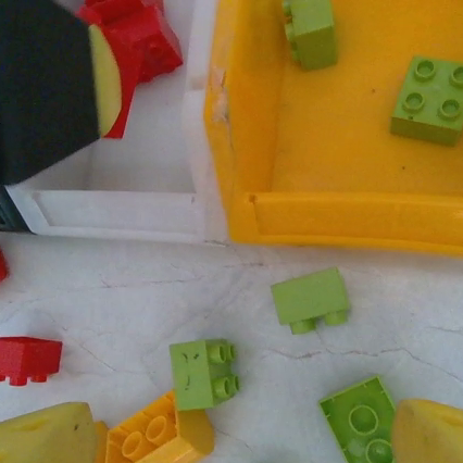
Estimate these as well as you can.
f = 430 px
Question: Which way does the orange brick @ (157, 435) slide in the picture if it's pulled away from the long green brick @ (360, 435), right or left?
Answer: Left

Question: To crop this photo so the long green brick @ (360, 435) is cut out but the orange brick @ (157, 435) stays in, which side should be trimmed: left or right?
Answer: Right

